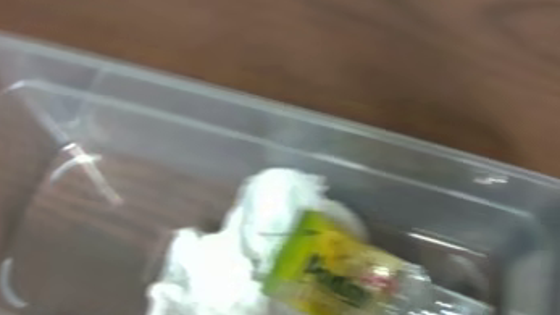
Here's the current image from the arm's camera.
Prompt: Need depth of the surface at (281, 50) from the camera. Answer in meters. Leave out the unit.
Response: 0.388

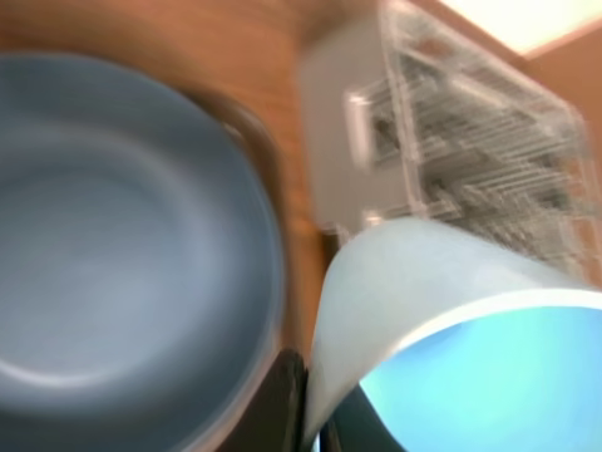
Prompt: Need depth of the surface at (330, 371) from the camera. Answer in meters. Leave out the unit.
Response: 0.078

